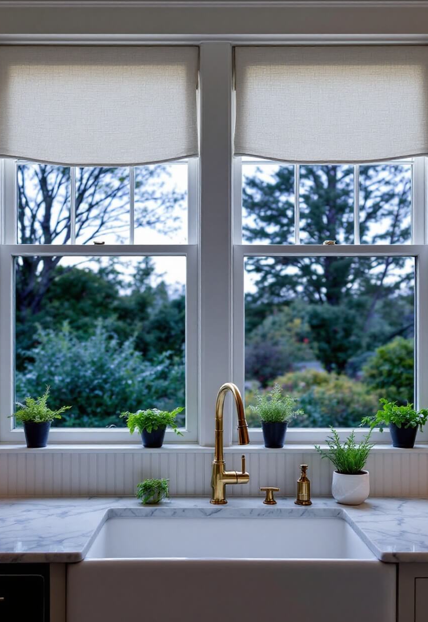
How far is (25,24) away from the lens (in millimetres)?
2180

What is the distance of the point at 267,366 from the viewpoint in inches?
203

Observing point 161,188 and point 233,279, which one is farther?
point 161,188

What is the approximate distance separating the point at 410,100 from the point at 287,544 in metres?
1.77

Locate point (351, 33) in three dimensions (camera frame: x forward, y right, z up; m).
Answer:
(2.19, 0.53, 1.07)

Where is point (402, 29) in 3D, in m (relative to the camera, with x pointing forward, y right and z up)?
(2.19, 0.73, 1.09)

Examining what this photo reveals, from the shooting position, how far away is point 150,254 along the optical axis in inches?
90.4

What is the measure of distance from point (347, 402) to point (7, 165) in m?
3.69

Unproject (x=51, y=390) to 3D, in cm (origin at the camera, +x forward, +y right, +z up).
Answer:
(391, -113, -56)

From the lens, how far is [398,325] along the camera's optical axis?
17.2 ft

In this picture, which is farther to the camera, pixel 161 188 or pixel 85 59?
pixel 161 188

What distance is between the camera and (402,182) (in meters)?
4.41

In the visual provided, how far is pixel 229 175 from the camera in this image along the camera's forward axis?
7.29 ft

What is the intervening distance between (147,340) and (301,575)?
10.2ft

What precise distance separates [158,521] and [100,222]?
4.27 feet

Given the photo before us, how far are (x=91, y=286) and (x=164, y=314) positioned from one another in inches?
25.8

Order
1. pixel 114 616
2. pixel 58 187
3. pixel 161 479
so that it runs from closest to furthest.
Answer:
pixel 114 616 < pixel 161 479 < pixel 58 187

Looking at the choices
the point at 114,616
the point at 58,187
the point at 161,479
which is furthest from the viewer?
the point at 58,187

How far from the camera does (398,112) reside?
226cm

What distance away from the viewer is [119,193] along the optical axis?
2709 mm

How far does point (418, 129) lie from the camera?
7.41 feet

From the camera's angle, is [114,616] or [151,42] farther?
[151,42]

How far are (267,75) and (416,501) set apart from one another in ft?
5.72
